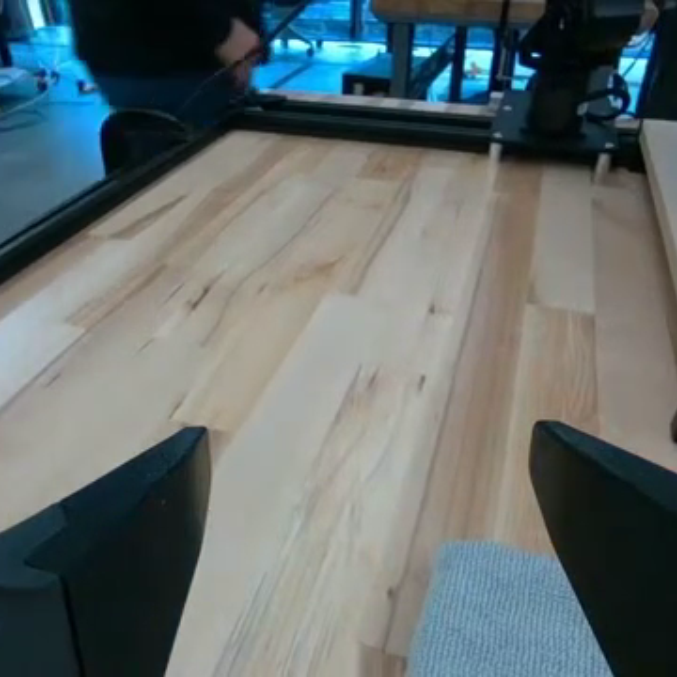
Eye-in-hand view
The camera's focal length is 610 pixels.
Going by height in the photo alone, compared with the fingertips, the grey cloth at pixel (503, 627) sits lower.
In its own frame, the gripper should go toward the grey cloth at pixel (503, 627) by 5.5cm to the right and 10.4cm down.
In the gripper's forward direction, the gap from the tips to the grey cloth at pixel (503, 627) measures 6.3cm.
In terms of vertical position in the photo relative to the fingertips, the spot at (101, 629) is further down.
